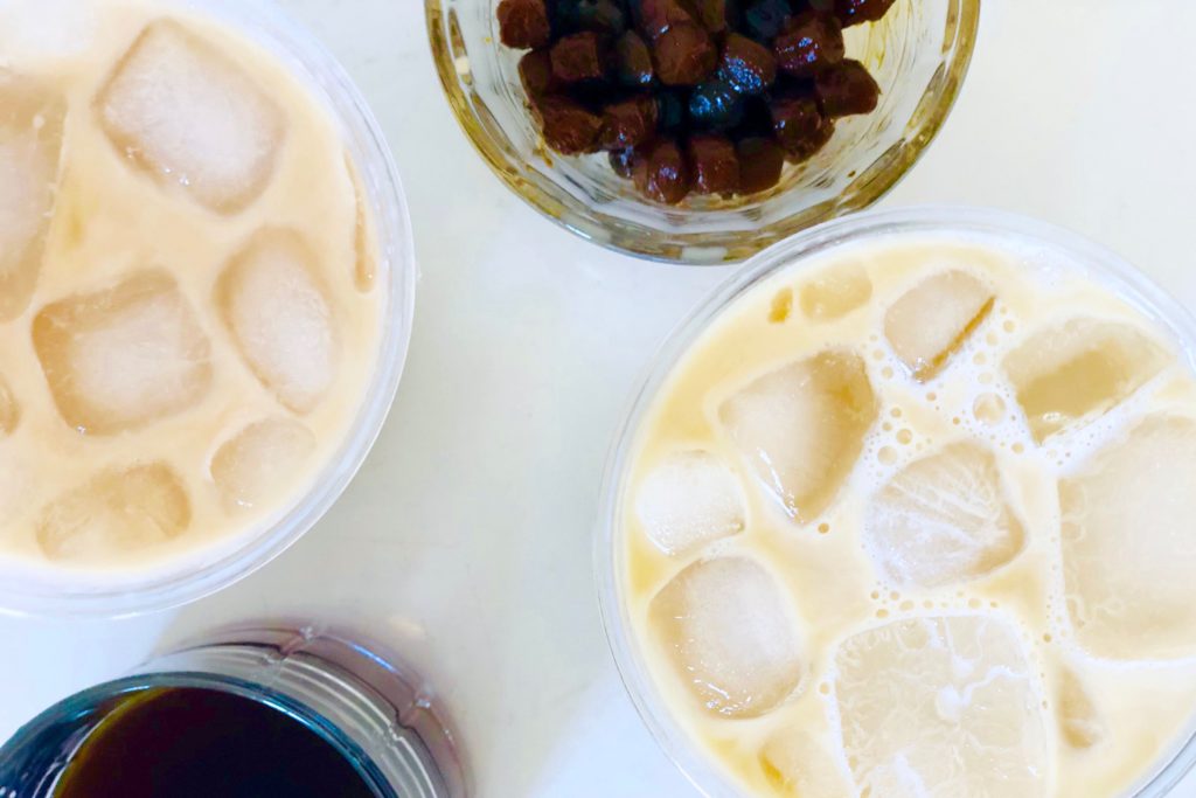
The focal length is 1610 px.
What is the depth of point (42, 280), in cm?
24.6
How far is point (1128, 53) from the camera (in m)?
0.269
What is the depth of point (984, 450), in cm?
24.3
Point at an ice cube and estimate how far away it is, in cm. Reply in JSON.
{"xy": [192, 118], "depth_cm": 24.5}
